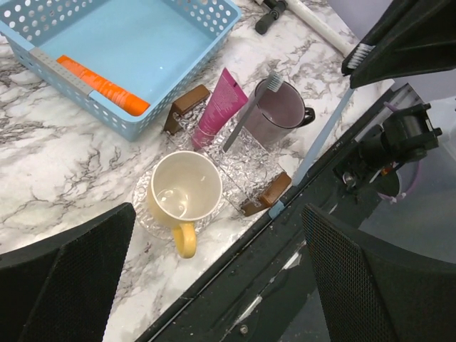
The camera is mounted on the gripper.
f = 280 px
Q1. Is the toothbrush at pixel column 274, row 81 leftward or rightward of the gripper? Reply in plain English.
A1. To grasp the toothbrush at pixel column 274, row 81, the jaws have to slide right.

Q2. Is the target, the yellow mug, left or right of where the fingers are? Reply in plain English.
A2. To bring the tool in line with the yellow mug, nudge it left.

Q3. fingers to the orange tube how far
Use centimetres. Reply in plain English.
A3. The straight-line distance between the gripper tips and the orange tube is 31.4 cm.

Q4. Robot, is the tray at pixel column 147, row 45 under 100 cm from your finger tips?
A4. Yes.

Q5. From the fingertips, how far forward (along the gripper axis) is the toothbrush at pixel column 274, row 81 in centimetres? Reply in plain English.
A5. Projected onto the approach axis, the distance from the fingertips to the toothbrush at pixel column 274, row 81 comes to 18.3 cm.

